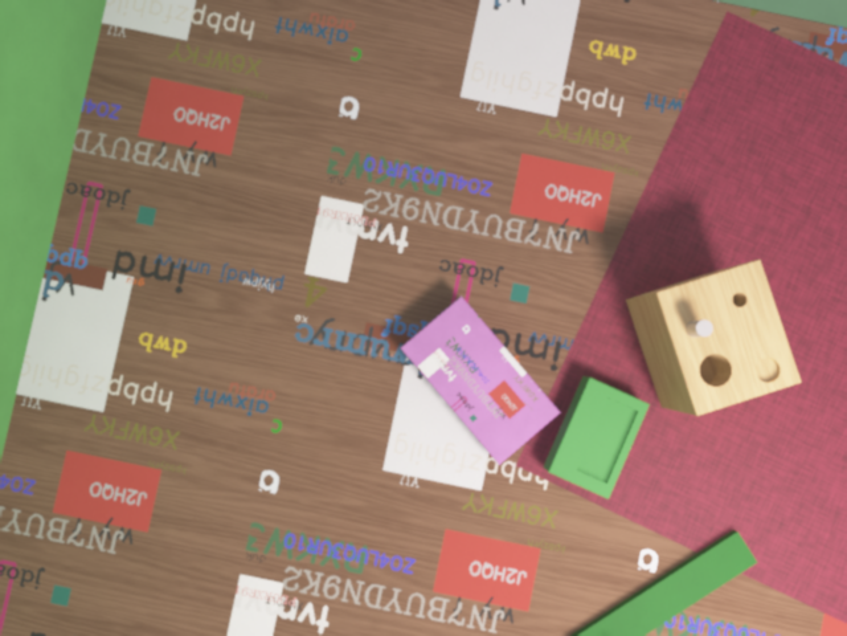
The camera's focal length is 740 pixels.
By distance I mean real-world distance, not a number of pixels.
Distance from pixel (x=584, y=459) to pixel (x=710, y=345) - 131 mm
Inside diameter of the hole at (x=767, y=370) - 18 mm
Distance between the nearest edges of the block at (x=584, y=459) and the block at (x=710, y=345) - 15 mm
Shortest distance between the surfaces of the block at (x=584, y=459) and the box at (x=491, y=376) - 10 mm
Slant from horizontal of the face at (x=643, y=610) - 0°
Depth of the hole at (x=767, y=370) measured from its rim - 5 mm
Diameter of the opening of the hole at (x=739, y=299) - 11 mm
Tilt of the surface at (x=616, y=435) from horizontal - 0°
